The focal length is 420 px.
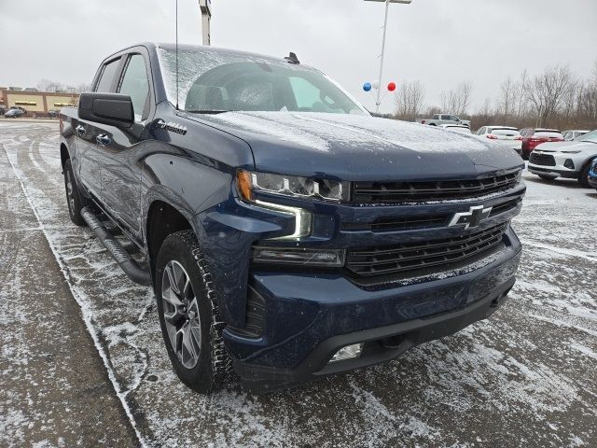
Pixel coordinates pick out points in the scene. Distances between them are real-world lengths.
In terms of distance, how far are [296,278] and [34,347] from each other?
70.6 inches

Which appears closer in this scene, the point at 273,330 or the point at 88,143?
the point at 273,330

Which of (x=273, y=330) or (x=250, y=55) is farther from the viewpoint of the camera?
(x=250, y=55)

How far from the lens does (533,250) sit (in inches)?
182

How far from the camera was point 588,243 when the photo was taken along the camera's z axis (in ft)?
16.5

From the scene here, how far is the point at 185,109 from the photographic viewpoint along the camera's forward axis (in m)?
2.33

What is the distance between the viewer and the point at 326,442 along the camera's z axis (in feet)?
5.92

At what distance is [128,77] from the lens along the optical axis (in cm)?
317

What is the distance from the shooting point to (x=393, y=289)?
1611 millimetres

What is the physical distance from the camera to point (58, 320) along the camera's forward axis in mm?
2701

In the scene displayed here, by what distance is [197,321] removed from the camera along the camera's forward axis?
192 centimetres

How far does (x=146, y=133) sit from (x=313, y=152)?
3.99 ft

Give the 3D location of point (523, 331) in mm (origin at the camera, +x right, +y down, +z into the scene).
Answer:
(1520, 727, 2850)

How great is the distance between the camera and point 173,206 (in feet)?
6.47

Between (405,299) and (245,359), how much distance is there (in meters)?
0.66

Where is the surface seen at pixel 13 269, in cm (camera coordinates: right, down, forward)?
(-237, 38, 351)

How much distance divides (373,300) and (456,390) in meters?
1.04

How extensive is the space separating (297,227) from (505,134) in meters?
21.5

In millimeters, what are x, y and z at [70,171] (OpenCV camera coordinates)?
(-2555, -591, 4730)

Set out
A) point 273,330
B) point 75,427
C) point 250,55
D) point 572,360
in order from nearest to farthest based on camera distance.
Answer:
point 273,330 → point 75,427 → point 572,360 → point 250,55

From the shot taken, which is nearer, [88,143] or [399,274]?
[399,274]

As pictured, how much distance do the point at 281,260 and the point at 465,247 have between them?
0.91 m

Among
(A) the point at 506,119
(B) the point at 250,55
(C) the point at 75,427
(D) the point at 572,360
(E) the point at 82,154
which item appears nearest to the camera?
(C) the point at 75,427
